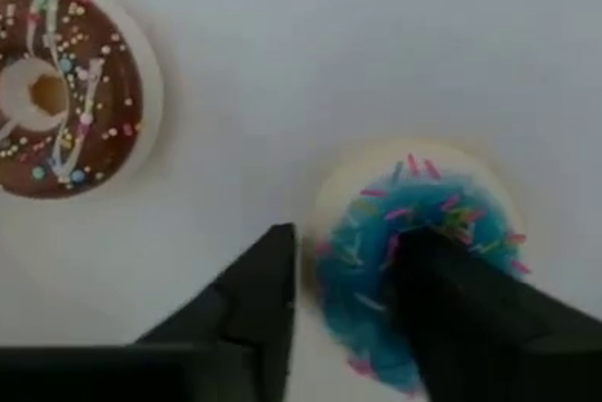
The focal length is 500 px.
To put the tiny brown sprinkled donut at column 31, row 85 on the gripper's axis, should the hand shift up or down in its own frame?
Up.
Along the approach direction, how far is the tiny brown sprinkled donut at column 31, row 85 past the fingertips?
Roughly 0.5 cm.
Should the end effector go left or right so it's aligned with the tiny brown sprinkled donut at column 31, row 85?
Left.
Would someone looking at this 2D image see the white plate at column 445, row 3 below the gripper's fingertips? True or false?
False.
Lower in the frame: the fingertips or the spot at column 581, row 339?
The spot at column 581, row 339.
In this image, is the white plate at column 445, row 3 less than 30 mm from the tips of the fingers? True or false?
False.
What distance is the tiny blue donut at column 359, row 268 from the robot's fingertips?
Roughly 1.5 cm.
